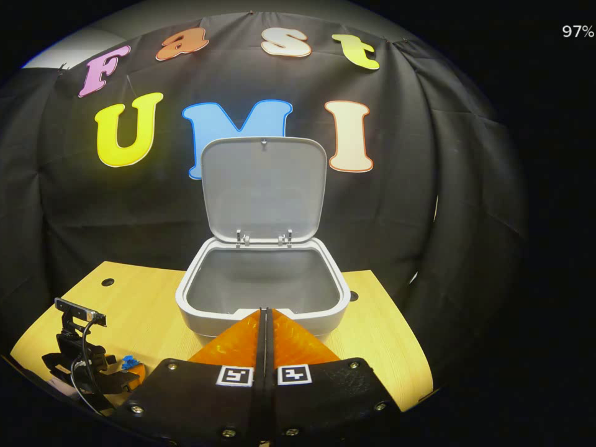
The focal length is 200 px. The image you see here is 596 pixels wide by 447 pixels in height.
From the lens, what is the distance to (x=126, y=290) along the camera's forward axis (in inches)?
16.07

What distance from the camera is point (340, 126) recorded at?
58.4 centimetres

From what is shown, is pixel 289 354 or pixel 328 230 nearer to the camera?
pixel 289 354

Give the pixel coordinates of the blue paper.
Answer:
[130,361]

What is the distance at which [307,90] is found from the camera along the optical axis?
1.690 feet

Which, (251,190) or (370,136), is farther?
(370,136)

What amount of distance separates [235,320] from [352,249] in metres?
0.648

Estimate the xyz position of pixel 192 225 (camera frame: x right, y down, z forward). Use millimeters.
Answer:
(-344, 4, 585)

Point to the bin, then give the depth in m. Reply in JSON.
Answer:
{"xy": [261, 291], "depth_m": 0.378}

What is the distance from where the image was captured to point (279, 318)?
0.126 meters

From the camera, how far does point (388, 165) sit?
65.5cm

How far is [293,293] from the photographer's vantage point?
0.388 meters

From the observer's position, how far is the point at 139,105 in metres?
0.378

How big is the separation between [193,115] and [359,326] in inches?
33.23

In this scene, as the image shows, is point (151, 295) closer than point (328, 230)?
Yes

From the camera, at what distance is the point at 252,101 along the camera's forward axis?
49.7 cm

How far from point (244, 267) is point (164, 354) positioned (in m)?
0.304

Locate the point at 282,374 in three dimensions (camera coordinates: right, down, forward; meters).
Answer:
(-0.003, 0.070, 0.059)

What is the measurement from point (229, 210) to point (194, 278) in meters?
0.133
